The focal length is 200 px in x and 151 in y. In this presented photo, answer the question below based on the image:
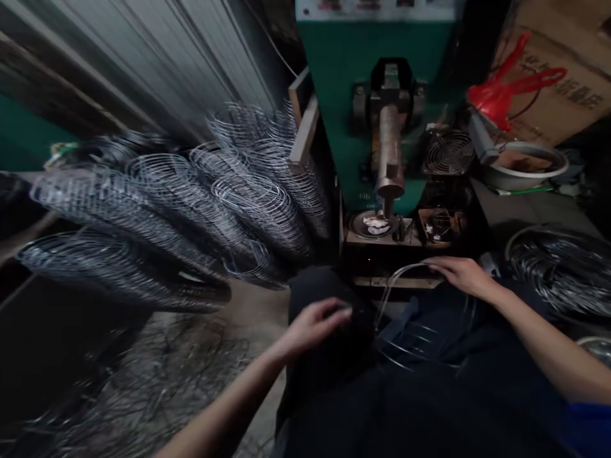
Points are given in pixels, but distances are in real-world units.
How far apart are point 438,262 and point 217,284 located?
1.179 metres

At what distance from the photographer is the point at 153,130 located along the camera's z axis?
1.482 metres

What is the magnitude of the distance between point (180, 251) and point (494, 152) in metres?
1.106

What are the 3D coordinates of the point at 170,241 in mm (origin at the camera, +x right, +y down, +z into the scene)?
(-458, 60, 924)

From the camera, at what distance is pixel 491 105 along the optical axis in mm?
385

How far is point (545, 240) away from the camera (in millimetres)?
426

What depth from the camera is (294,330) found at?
0.324 m

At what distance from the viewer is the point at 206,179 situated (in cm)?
74.2

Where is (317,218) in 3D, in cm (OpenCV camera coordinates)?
(6.0, -6.1, 92.9)

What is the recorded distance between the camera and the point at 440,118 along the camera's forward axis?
16.80 inches

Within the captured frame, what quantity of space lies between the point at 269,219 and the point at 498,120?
2.413 feet

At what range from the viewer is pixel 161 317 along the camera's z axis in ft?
3.985

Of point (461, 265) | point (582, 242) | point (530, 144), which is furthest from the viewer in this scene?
point (530, 144)

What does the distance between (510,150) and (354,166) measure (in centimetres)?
66.9

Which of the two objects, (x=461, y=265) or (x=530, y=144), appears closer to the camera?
(x=461, y=265)

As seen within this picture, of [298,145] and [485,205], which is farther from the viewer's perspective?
[485,205]

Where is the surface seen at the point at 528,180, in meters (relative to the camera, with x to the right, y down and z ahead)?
(0.905, -0.271, 0.586)

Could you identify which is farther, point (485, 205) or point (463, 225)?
point (463, 225)

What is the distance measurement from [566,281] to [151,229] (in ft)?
4.193

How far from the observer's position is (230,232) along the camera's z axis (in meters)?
0.931

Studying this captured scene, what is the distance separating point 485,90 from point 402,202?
546 mm

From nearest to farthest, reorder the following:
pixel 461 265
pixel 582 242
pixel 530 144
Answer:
pixel 461 265 < pixel 582 242 < pixel 530 144

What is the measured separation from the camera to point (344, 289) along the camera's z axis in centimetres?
47.1
